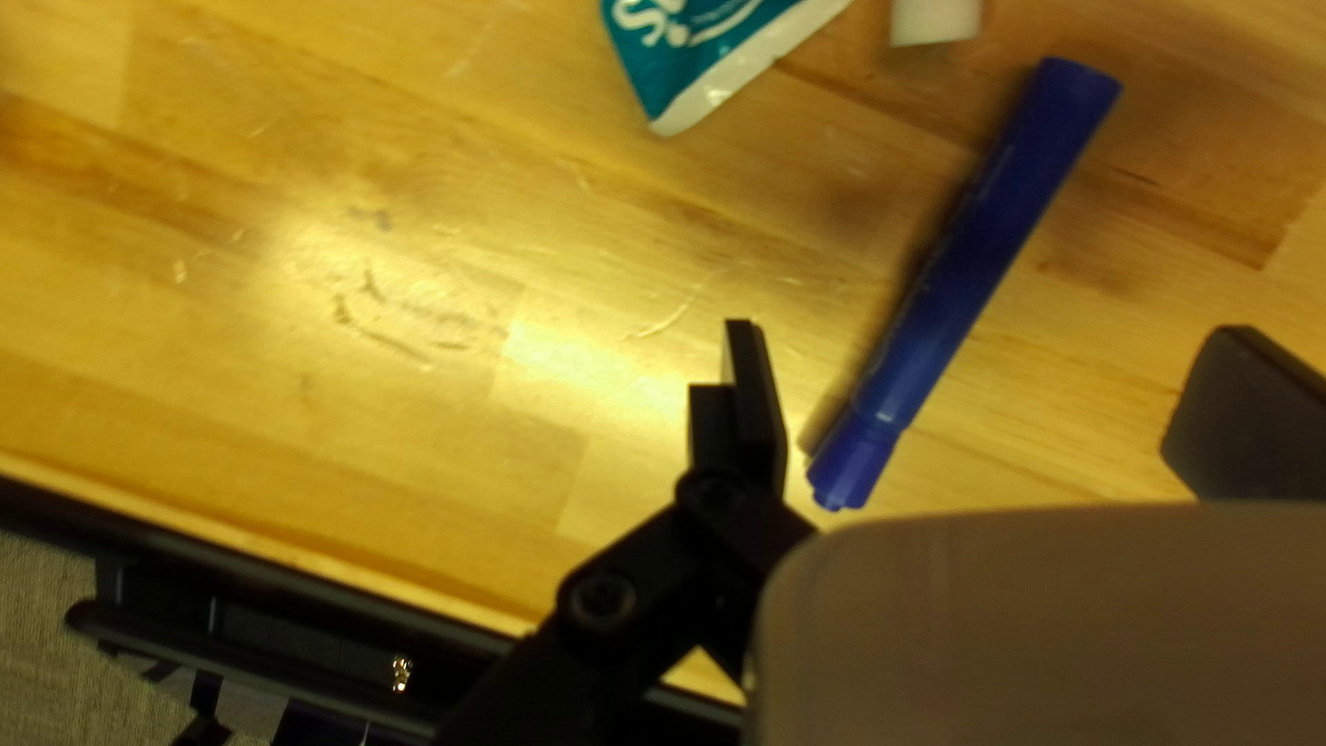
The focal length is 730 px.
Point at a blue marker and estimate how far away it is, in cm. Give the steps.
Position in the image: (1070, 97)
Edges: (822, 506), (1086, 66)
Size in the image = √((1086 - 822)² + (506 - 66)²) = 513 px
True size ≈ 11.9 cm
Depth = focal length × true size / size in the image = 730 × 11.9 / 513 = 16.9 cm
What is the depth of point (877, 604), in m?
0.07
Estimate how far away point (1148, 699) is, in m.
0.06
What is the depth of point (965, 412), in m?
0.20
